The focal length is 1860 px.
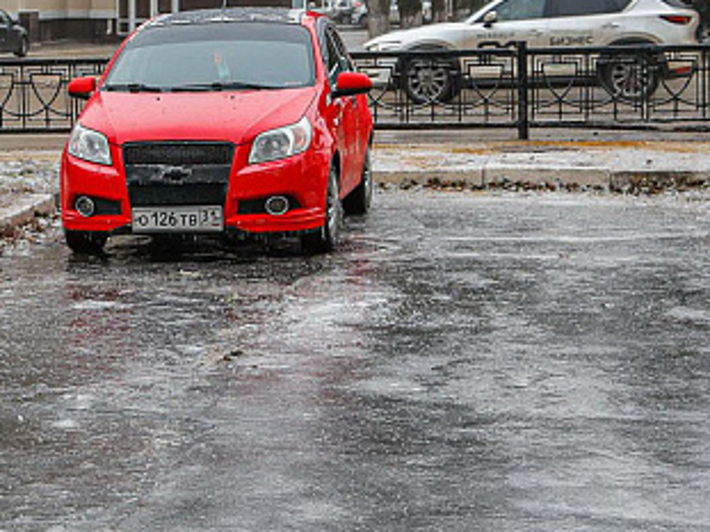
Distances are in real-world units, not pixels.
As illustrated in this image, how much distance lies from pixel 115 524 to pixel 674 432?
262 centimetres

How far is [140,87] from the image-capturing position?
13.6 m

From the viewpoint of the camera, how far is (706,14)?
47029mm

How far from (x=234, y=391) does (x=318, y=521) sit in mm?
2257

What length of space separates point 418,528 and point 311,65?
8.19 m

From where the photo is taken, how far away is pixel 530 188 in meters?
18.4

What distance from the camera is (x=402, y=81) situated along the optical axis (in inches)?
953

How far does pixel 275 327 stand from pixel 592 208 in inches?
272

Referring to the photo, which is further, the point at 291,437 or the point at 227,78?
the point at 227,78

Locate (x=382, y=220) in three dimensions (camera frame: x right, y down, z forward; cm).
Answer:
(22, -38, 1560)

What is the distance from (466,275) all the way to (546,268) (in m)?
0.67

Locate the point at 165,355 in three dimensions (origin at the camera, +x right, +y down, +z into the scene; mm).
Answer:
(-956, 452, 9387)

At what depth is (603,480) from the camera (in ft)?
22.7

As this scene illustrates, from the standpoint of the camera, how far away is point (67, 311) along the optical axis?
10.8 m

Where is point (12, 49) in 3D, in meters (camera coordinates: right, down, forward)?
(-10.86, -6.90, 58.20)

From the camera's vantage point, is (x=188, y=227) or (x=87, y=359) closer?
(x=87, y=359)

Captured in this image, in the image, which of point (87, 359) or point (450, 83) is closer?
point (87, 359)

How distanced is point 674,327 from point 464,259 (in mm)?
2910

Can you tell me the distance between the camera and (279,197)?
1266 centimetres

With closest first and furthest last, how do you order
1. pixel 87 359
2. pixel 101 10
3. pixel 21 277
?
pixel 87 359 < pixel 21 277 < pixel 101 10

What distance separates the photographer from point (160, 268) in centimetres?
1267

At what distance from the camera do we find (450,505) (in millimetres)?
6509

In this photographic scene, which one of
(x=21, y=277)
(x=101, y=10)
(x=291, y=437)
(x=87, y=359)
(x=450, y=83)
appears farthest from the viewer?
(x=101, y=10)
